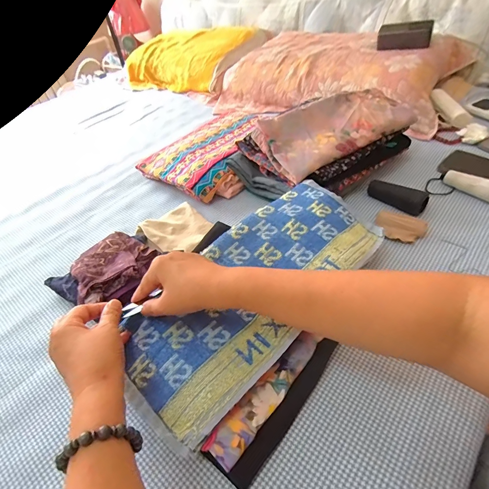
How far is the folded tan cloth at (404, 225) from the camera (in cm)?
52.1
